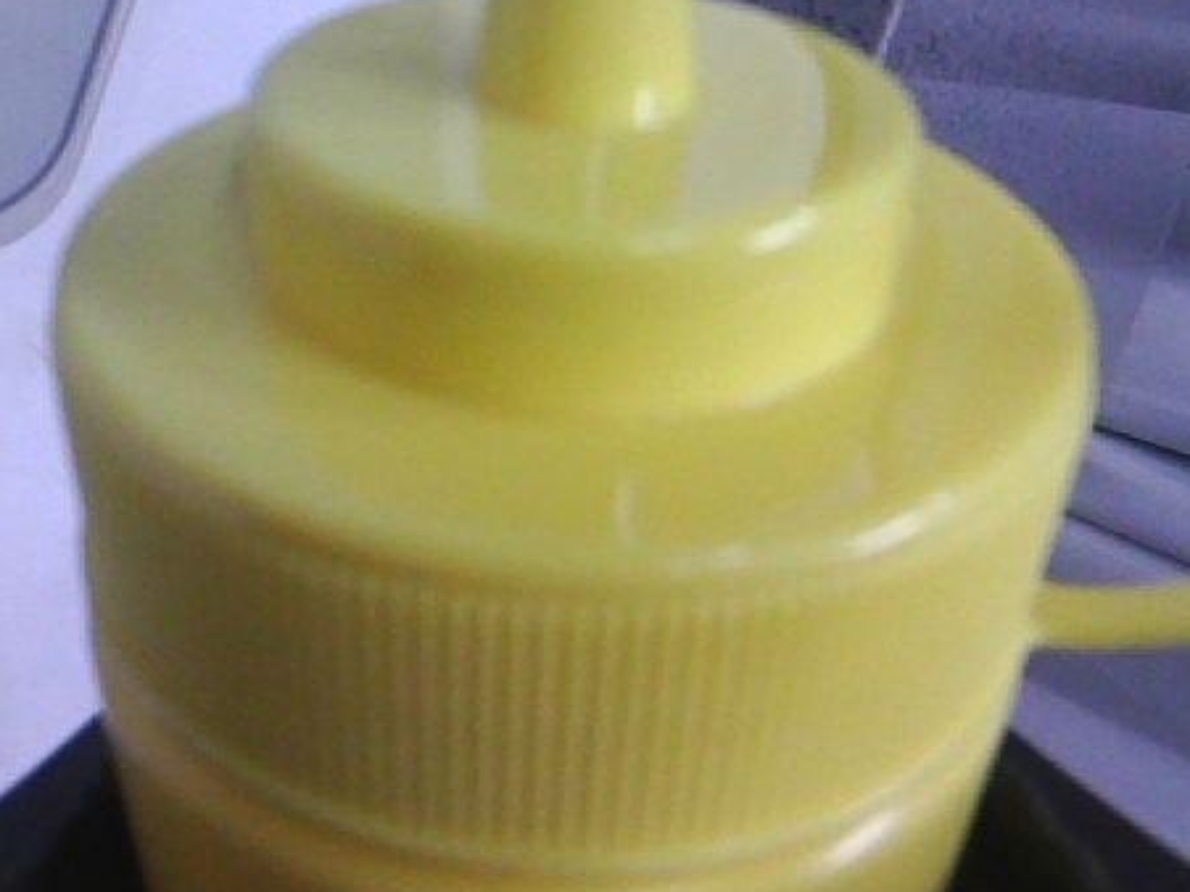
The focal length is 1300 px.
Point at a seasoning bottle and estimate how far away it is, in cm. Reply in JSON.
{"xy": [581, 413], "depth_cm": 6.4}
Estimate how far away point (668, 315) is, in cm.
6.2
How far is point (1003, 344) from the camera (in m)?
0.072
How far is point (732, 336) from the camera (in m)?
0.064
